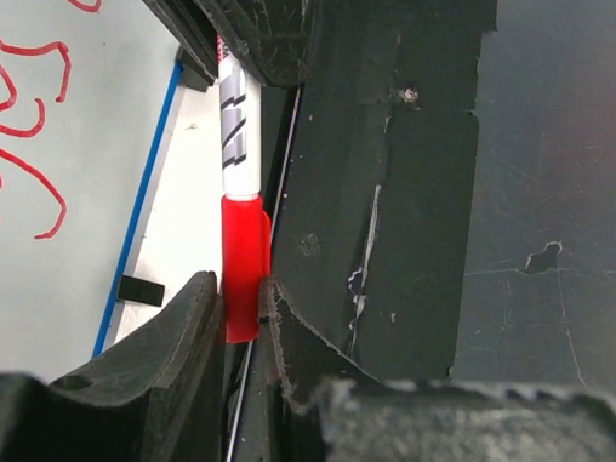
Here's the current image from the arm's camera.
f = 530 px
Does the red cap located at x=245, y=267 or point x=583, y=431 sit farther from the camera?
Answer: The red cap located at x=245, y=267 is more distant.
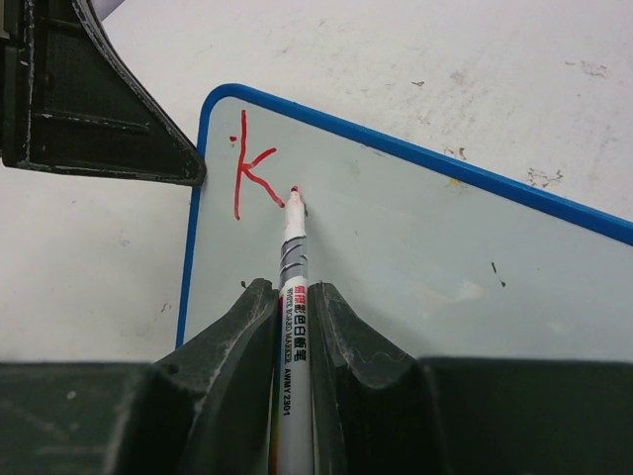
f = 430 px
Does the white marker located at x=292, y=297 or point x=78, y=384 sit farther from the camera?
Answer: The white marker located at x=292, y=297 is more distant.
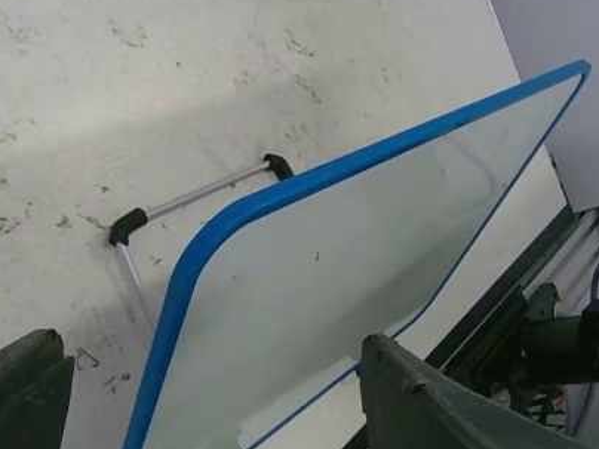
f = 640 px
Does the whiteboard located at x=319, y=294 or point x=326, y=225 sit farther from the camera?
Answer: The whiteboard located at x=319, y=294 is more distant.
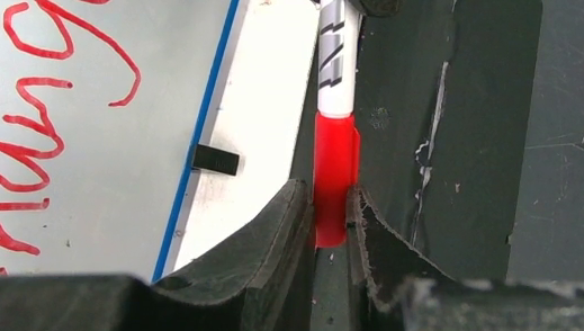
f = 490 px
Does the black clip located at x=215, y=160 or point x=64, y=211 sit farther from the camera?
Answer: The black clip located at x=215, y=160 is more distant.
